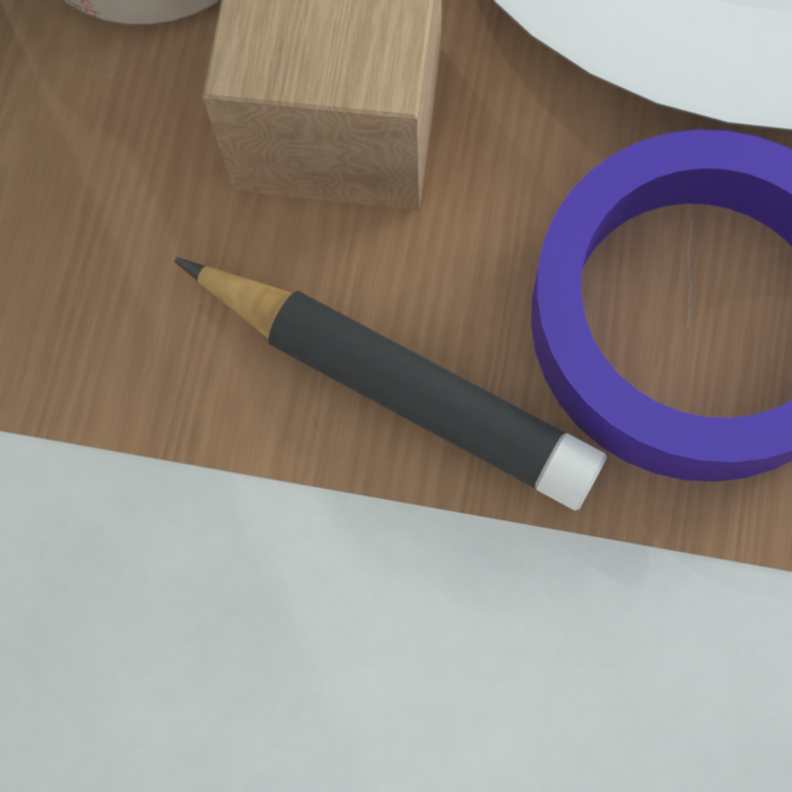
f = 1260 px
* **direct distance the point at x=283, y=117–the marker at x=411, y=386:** 8.3 cm
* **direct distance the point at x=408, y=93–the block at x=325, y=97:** 2.2 cm
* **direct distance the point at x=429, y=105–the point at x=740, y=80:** 9.5 cm
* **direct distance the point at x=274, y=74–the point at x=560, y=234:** 9.3 cm
